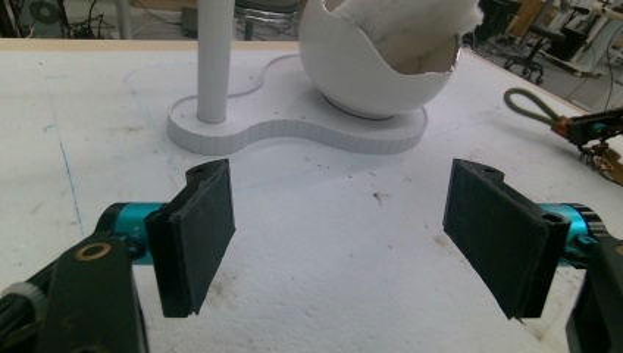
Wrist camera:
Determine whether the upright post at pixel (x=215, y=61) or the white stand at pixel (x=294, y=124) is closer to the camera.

upright post

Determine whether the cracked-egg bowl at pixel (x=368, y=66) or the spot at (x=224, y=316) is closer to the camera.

spot at (x=224, y=316)

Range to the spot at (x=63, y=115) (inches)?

8.5

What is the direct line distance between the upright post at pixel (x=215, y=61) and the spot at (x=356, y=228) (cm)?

13.8

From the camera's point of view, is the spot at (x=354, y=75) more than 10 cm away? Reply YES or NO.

YES.

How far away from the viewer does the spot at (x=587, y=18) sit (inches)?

118.0

